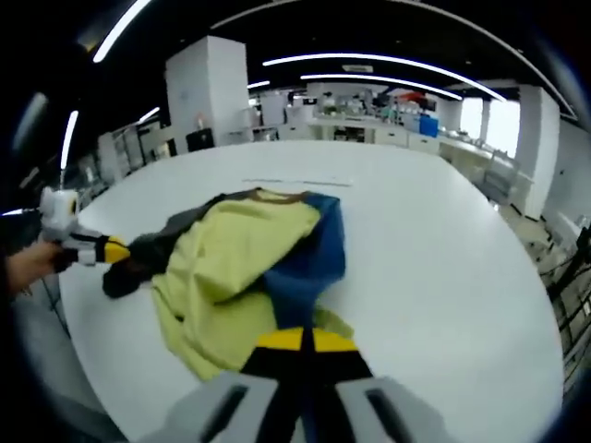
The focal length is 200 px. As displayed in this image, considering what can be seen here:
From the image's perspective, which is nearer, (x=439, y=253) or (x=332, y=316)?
(x=332, y=316)

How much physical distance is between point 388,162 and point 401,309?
561mm

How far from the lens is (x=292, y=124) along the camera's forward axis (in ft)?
6.973

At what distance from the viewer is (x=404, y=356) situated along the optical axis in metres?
0.131

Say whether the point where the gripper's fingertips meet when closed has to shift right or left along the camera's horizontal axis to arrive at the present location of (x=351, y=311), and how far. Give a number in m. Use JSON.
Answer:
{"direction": "right", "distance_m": 0.036}

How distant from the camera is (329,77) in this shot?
4.112 m

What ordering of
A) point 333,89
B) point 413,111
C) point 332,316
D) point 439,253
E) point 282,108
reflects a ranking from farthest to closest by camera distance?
point 333,89
point 413,111
point 282,108
point 439,253
point 332,316

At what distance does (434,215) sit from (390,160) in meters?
0.384

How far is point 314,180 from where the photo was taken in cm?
46.5

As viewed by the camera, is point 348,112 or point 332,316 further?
point 348,112

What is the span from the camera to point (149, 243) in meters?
0.223

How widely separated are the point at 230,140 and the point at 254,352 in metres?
3.193

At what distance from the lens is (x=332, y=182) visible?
1.474ft

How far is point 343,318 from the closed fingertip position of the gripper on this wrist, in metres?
0.060

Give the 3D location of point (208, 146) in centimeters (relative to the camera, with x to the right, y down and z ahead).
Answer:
(-138.5, -131.6, 235.2)

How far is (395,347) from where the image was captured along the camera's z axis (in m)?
0.140

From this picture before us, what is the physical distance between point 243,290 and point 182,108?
3.423 metres

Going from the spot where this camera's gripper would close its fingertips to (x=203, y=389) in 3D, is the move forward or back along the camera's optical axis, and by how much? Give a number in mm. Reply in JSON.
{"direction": "back", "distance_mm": 80}

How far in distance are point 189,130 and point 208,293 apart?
10.752 feet

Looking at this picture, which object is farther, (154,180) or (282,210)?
(154,180)

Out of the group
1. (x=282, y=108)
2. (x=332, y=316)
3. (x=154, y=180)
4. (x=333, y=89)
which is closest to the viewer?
(x=332, y=316)

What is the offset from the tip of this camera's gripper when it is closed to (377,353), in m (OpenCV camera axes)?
(0.053, 0.047, 0.012)

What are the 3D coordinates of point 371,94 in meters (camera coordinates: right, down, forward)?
(1.858, -3.895, 4.018)

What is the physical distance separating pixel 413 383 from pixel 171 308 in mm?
259

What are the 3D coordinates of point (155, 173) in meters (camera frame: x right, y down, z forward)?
(-0.838, -0.362, 0.819)

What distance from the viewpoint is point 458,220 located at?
0.307 meters

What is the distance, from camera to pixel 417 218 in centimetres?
31.5
